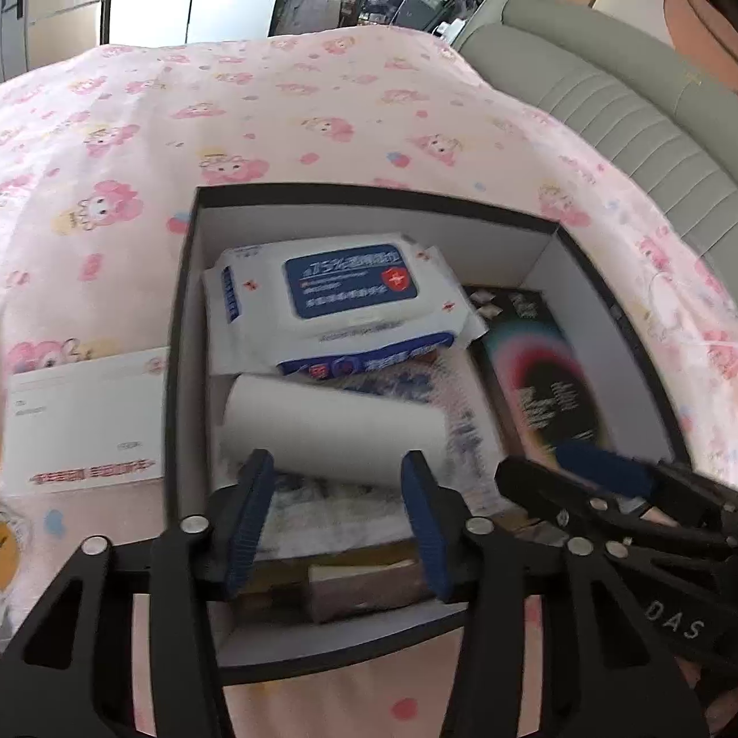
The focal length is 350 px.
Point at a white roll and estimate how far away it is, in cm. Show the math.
Location: (316, 431)
Edges: (224, 415), (446, 453)
Size in the image = sqrt((446 - 224)^2 + (453 - 415)^2) = 225 px
Physical size: about 10.0 cm
Distance from the camera = focal length * physical size / size in the image = 350 * 10.0 / 225 = 15.6 cm
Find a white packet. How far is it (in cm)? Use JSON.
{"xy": [323, 308], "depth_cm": 19.1}
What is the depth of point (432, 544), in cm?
7.7
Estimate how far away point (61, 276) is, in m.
0.218
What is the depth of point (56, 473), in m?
0.152
